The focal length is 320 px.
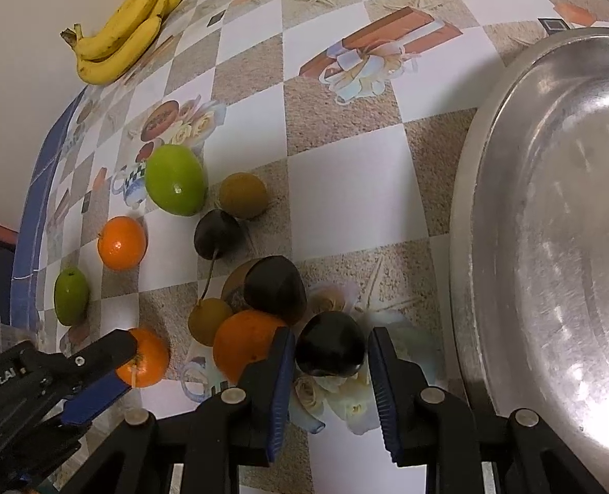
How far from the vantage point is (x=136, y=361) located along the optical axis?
159mm

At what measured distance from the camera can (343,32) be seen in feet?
0.581

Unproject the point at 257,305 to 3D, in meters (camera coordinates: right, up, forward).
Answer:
(-0.021, -0.026, 0.138)

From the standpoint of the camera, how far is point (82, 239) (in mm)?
280

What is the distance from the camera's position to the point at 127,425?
0.204ft

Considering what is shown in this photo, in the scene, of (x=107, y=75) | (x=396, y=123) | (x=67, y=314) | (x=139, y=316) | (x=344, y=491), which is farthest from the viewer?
(x=107, y=75)

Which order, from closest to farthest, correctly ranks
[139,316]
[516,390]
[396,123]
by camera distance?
[516,390], [396,123], [139,316]

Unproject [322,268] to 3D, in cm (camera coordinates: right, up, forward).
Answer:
(0.9, -1.0, 14.7)

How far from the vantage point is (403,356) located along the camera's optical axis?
12.1 cm

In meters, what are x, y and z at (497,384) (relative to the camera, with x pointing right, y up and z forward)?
(0.064, -0.046, 0.084)

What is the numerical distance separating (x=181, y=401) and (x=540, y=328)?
194mm

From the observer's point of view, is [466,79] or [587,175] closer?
[587,175]

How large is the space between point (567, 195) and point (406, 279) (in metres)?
0.083

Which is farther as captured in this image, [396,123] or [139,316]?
[139,316]

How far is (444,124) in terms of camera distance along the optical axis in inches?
5.29

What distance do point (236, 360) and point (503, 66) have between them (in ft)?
0.646

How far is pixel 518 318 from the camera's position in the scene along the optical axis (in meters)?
0.100

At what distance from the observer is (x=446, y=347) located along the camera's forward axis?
114 mm

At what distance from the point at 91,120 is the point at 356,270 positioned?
0.449 meters

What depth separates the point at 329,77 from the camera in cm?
17.2

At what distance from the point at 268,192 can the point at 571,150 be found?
158 millimetres

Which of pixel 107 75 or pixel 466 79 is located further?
pixel 107 75

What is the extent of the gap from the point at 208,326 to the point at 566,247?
0.545ft
